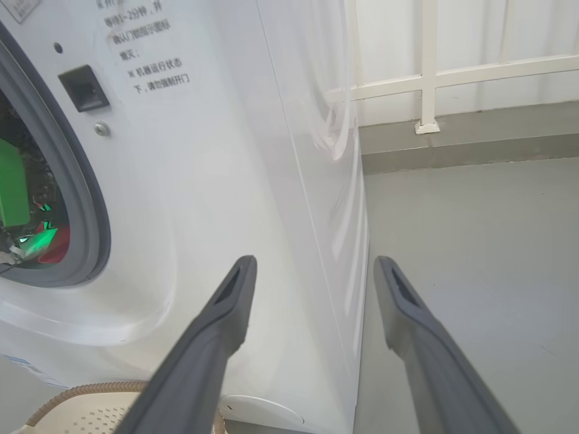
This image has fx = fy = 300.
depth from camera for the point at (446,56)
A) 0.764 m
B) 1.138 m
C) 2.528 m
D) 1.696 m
A)
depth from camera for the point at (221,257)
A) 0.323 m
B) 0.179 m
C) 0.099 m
B)
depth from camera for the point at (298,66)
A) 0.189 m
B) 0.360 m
A)
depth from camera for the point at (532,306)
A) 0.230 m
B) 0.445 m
B)
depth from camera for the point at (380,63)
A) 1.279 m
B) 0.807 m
B)
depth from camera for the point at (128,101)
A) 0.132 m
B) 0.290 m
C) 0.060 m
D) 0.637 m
A)
